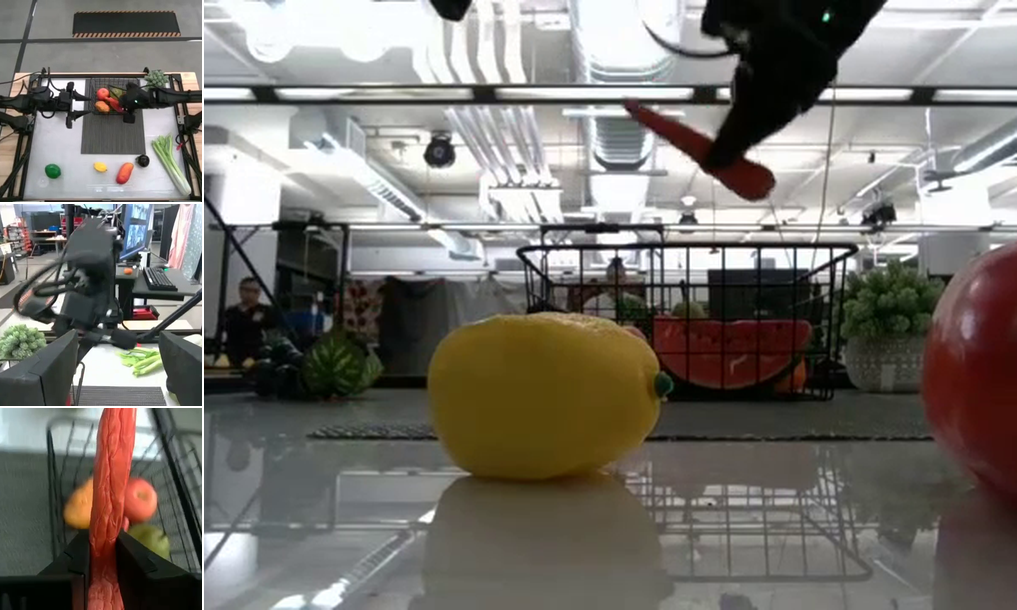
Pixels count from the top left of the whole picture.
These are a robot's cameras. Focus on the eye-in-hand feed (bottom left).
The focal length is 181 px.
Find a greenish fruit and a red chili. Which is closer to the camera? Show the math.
Greenish fruit: at (149, 537), depth ≈ 24.7 cm
Red chili: at (109, 481), depth ≈ 8.7 cm
Comparison: 8.7 < 24.7
Answer: red chili
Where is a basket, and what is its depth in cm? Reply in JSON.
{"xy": [56, 492], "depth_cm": 32.2}
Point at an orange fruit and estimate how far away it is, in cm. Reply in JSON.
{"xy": [79, 511], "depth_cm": 26.8}
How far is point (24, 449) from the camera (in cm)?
33.2
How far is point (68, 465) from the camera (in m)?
0.349
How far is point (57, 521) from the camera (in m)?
0.305
